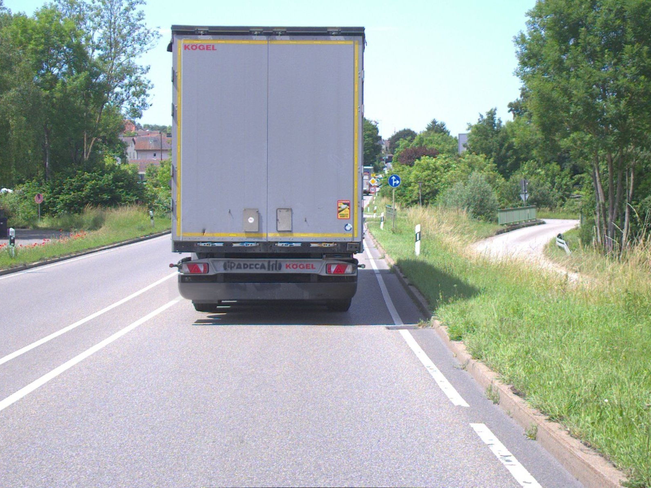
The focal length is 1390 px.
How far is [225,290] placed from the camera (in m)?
18.1

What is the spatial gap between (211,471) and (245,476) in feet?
0.85

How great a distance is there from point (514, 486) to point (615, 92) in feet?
169

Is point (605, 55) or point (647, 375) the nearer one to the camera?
point (647, 375)

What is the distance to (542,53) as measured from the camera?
57.2 m

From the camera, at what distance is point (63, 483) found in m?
7.88

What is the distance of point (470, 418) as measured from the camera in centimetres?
1049

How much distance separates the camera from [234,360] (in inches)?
567

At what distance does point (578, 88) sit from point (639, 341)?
140 ft

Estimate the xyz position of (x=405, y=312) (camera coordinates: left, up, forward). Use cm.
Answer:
(-119, -102, 2091)

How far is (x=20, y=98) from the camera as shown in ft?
238

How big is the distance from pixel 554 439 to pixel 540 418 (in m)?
0.64

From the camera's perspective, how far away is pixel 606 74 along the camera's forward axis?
181 feet

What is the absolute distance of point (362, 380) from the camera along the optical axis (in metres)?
13.0

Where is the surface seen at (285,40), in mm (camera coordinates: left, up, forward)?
(513, 2604, 17921)

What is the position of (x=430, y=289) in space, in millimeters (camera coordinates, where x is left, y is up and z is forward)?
(-1843, -799, 24513)

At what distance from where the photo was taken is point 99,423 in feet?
33.4

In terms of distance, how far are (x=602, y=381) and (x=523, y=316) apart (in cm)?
576

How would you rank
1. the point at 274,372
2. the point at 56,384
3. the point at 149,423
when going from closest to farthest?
the point at 149,423, the point at 56,384, the point at 274,372

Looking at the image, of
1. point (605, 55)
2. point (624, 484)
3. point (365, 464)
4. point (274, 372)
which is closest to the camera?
point (624, 484)

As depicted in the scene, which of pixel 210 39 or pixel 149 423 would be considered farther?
pixel 210 39

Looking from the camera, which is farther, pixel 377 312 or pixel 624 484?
pixel 377 312

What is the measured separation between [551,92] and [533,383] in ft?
148
